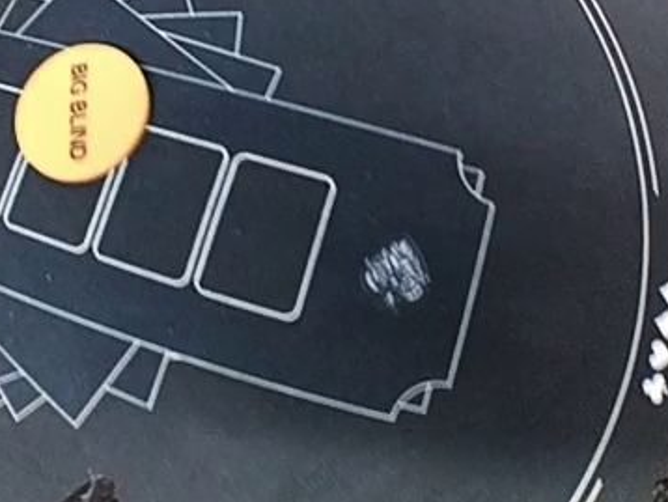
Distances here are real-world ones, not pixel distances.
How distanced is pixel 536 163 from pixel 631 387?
81 millimetres

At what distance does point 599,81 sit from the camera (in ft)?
0.67

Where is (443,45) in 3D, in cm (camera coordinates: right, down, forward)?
(3.7, -7.0, 20.6)

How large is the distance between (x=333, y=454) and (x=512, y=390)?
58mm

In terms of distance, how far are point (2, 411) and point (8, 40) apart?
0.13m

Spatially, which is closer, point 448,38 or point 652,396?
point 652,396

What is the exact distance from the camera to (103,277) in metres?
0.19

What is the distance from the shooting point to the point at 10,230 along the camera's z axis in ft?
0.63

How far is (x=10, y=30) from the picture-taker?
20.6cm

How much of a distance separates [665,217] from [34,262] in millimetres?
211

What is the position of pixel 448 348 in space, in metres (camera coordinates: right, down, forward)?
(0.034, 0.030, 0.189)

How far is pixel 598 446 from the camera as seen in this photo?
0.18 meters

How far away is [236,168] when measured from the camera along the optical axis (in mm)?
198

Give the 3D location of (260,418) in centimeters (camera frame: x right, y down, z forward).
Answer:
(-2.2, 5.0, 18.5)

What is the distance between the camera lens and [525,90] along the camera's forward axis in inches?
8.03

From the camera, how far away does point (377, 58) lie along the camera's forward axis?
0.20 metres

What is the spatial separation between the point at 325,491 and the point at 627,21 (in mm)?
196

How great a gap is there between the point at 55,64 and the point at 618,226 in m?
0.20

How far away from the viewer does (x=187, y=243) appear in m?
0.19
